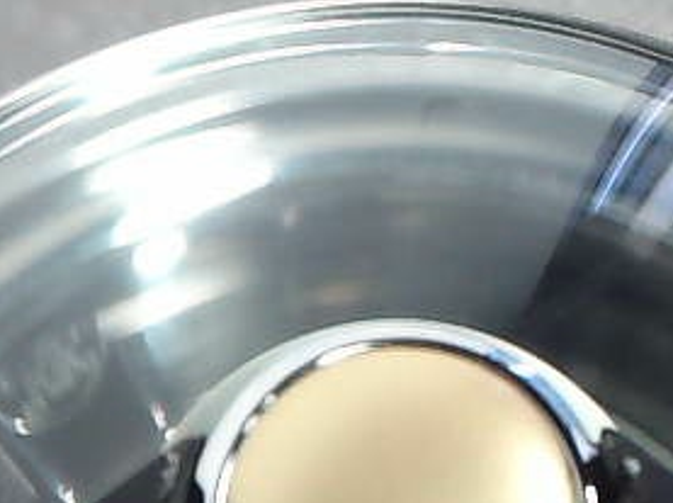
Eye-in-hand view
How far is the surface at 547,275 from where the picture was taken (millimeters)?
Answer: Approximately 186 mm
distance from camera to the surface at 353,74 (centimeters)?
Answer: Approximately 18.8 cm
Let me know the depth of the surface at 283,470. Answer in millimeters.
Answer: Approximately 111 mm
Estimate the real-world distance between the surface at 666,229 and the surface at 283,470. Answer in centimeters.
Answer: Approximately 9.4 cm
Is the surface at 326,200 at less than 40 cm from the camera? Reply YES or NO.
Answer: YES
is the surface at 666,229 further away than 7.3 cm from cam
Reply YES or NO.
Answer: YES
